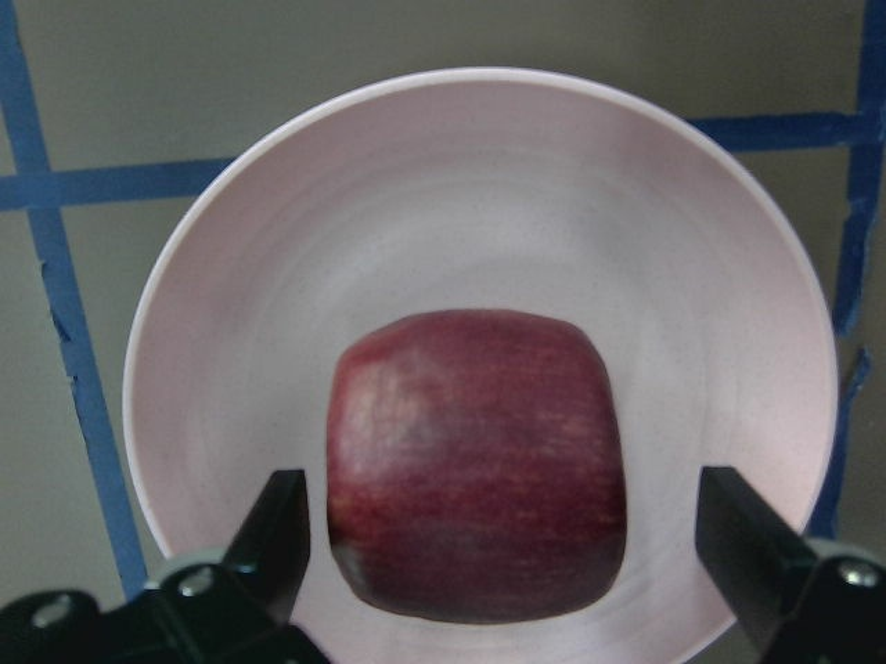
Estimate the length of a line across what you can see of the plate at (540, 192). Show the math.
Actual span ≈ 18.9 cm
Edge pixels: (126, 365), (834, 365)
Span in the image = 834 − 126 = 708 px
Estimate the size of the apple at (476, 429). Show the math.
Actual span ≈ 6.8 cm
Edge pixels: (476, 310), (476, 623)
Span in the image = 623 − 310 = 313 px
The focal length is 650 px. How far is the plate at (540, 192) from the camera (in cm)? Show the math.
Distance = focal length × actual span / span in the image = 650 × 18.9 / 708 = 17.4 cm
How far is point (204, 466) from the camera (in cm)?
19.4
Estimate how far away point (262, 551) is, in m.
0.11
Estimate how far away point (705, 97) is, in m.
0.18
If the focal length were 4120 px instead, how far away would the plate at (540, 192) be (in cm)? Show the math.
Distance = focal length × actual span / span in the image = 4120 × 18.9 / 708 = 110.0 cm
